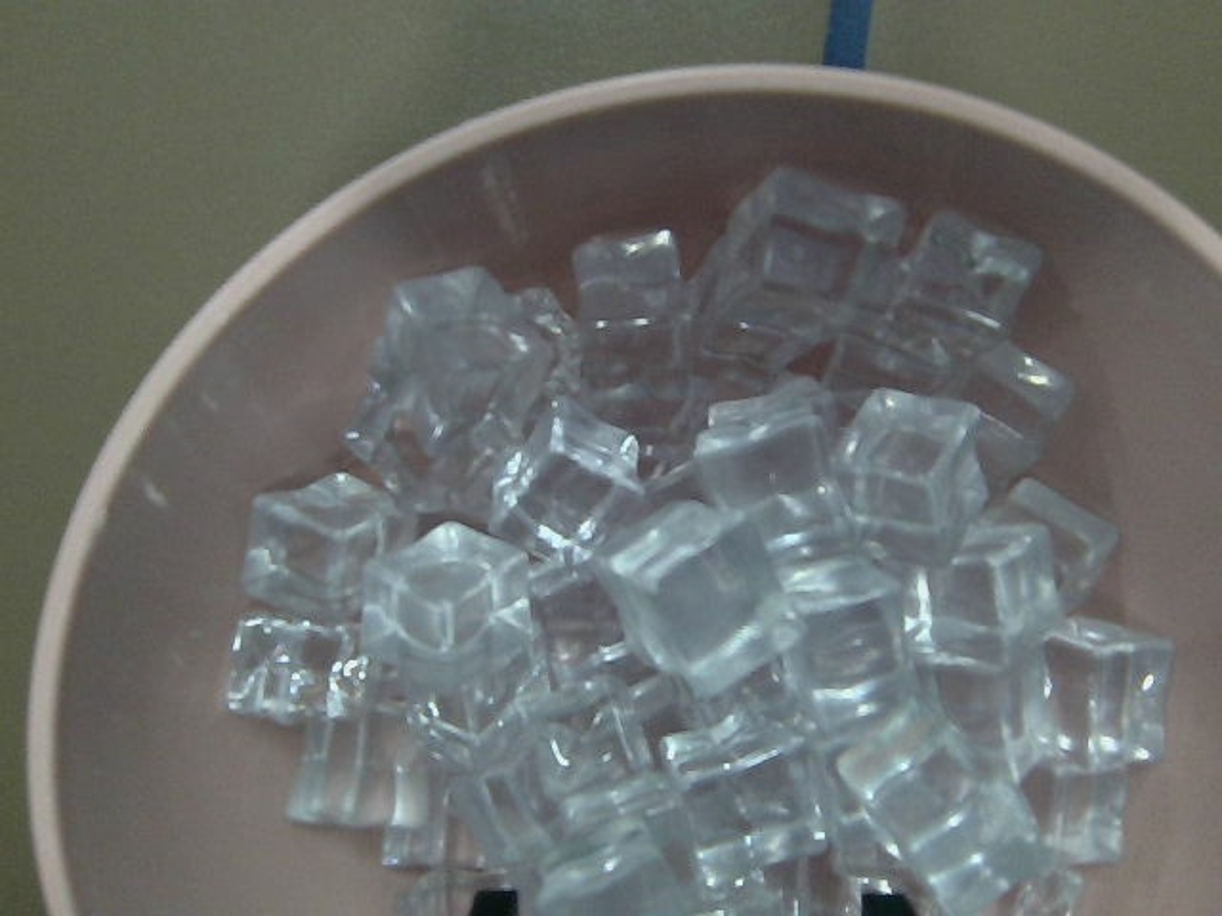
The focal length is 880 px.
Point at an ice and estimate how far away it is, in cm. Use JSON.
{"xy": [316, 533], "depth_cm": 15.9}
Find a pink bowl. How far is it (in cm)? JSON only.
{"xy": [159, 791], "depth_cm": 14.5}
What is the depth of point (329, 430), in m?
0.16
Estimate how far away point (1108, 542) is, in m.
0.17
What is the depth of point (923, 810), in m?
0.14
